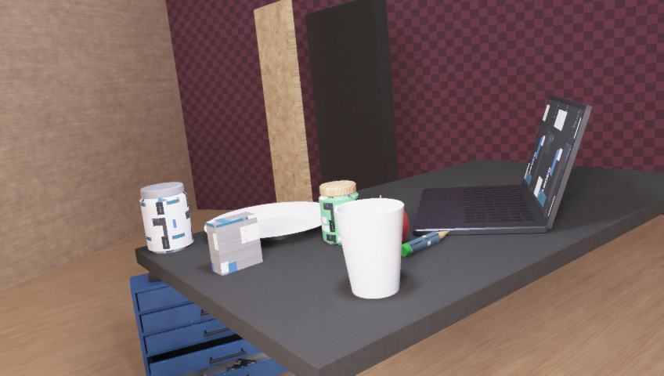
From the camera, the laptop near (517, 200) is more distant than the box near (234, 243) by 20.2 centimeters.
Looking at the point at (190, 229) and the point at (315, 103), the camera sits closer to the point at (190, 229).
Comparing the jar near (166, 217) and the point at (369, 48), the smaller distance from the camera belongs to the jar near (166, 217).
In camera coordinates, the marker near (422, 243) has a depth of 79.8 centimeters.
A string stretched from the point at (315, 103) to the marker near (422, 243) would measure 158.7 centimeters.
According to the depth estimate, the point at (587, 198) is 100.6 centimeters from the camera.
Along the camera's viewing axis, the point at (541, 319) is 218.2 centimeters out.
